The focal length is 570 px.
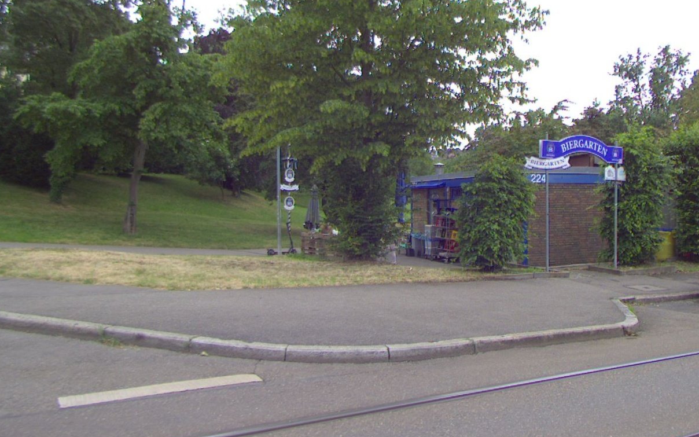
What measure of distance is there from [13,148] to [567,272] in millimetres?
25649

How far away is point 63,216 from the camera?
2415 centimetres

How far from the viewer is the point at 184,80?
2026 cm

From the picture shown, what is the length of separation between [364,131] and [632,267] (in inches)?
272

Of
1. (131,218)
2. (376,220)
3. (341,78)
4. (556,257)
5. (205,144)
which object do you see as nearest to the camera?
(376,220)

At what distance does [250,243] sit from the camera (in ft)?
78.9

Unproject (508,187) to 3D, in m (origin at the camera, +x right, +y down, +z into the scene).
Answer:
(3.31, -0.61, 11.57)

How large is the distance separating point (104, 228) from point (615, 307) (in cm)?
1890

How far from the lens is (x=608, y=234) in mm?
13026

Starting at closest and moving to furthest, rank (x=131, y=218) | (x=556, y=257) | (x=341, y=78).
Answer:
(x=341, y=78), (x=556, y=257), (x=131, y=218)

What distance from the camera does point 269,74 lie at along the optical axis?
1197 cm

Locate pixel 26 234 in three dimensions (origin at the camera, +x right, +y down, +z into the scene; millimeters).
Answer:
(-10255, 460, 19173)

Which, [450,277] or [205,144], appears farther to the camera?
[205,144]

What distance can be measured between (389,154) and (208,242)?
36.5ft

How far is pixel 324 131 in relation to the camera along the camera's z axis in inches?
479

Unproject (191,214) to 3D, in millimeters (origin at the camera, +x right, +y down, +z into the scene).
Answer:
(-8396, -215, 31315)

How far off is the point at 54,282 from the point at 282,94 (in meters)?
6.12

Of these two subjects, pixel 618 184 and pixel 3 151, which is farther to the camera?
pixel 3 151

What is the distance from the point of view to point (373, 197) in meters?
12.9

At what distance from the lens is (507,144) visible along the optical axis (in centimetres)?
2694

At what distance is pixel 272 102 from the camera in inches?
491

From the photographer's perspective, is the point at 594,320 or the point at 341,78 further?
the point at 341,78

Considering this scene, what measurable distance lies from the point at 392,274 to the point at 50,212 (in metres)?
19.5
